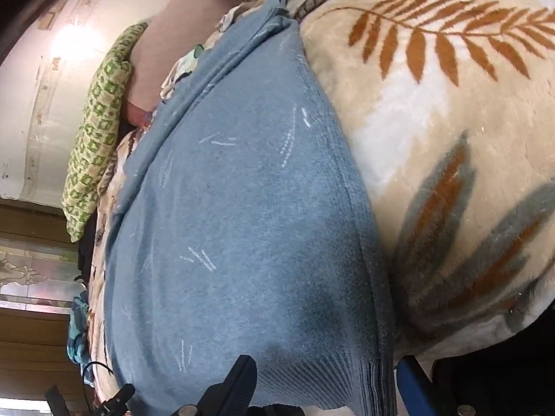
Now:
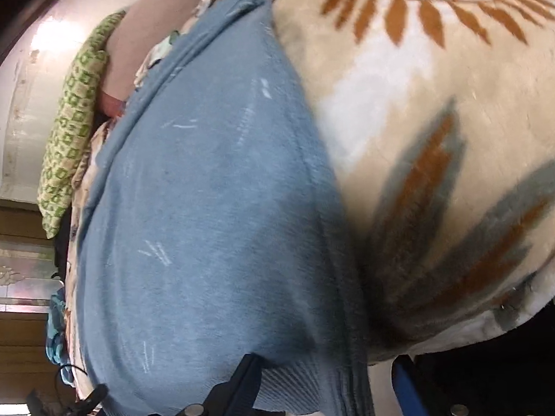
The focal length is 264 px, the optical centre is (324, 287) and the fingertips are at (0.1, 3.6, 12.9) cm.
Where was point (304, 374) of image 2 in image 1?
[336, 368]
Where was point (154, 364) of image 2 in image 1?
[191, 362]
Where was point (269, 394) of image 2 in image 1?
[301, 389]
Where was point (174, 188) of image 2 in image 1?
[218, 201]
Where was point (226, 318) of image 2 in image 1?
[271, 317]
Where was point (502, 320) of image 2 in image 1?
[511, 323]
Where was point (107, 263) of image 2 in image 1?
[143, 268]
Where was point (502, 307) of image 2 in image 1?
[510, 311]
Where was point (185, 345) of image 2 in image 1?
[226, 343]
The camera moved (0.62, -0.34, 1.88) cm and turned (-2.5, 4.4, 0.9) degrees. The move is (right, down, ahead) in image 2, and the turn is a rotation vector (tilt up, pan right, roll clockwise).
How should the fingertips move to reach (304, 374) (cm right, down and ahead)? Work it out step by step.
In image 1: (336, 368)
Lens distortion: small
With the camera's turn undone = (336, 368) rotated by (2.5, -4.4, -0.9) degrees = (317, 355)
Shift in y = 355 - 374 = -19 px
Pixels from centre = 355 - 287 = 68 px
Depth = (focal length * move down - pixels from centre * move ahead) / shift = (264 * (-0.34) - 68 * 1.88) / (-19) = (-89.76 - 127.84) / (-19) = -217.6 / (-19) = 11.5 cm
Right of the camera = (x - centre x) * depth / focal length = (304 - 324) * 11.5 / 264 = -0.9 cm
Down from the camera = (y - centre y) * depth / focal length = (374 - 287) * 11.5 / 264 = 3.8 cm
From the fingertips = (right, down, depth) - fingertips = (-0.9, 3.8, 11.5) - (0.1, 3.6, 12.9) = (-1.0, 0.2, -1.4) cm
Is that point where the fingertips would close? yes
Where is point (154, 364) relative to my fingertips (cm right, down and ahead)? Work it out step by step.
In image 1: (191, 362)
Lens distortion: too large to triangulate
Estimated depth ~ 15.4 cm
Right of the camera ~ -12.1 cm
Down from the camera ~ 5.5 cm
From the fingertips = (right, down, depth) - fingertips = (-12.1, 5.5, 15.4) - (0.1, 3.6, 12.9) = (-12.2, 1.9, 2.5) cm
Is that point where the fingertips would close? no
